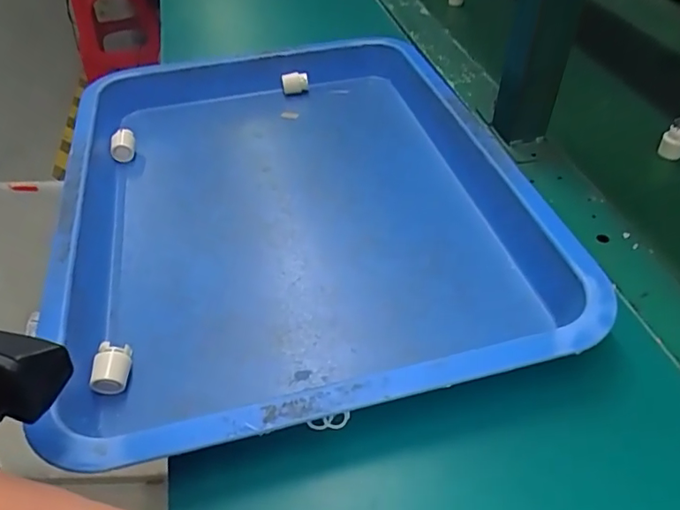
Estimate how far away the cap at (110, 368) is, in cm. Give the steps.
Endpoints: (108, 341), (99, 393)
Real span ≈ 3.2 cm
Span in the image = √((108 - 99)² + (393 - 341)²) = 53 px
Focal length ≈ 540 px
Distance from the camera = focal length × real span / span in the image = 540 × 3.2 / 53 = 32.6 cm
